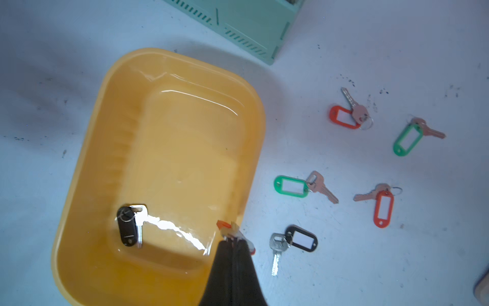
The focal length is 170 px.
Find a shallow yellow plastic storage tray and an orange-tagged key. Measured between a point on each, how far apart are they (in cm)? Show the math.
Shallow yellow plastic storage tray: at (170, 153), depth ≈ 22.7 cm
Orange-tagged key: at (340, 115), depth ≈ 23.8 cm
Difference in the image plane ≈ 23.7 cm
Depth difference = 23.8 - 22.7 = 1.1 cm
Straight-line distance = √(difference in the image plane² + depth difference²) = √(23.7² + 1.1²) = 23.7 cm
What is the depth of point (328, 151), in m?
0.238
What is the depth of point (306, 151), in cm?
23.7
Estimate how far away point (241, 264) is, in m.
0.072
